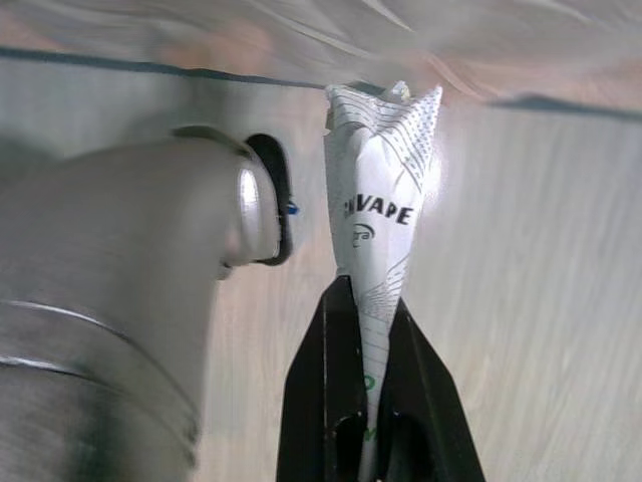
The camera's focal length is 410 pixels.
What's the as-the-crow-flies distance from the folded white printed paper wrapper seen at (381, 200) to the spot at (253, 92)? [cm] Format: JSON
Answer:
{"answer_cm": 52.7}
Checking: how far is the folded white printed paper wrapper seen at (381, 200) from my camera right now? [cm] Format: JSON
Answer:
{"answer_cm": 8.3}
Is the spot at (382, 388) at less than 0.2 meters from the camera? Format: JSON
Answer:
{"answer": true}
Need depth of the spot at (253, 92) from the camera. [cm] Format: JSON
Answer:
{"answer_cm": 56.5}
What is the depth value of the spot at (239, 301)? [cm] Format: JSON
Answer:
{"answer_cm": 63.7}
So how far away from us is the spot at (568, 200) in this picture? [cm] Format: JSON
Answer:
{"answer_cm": 62.3}
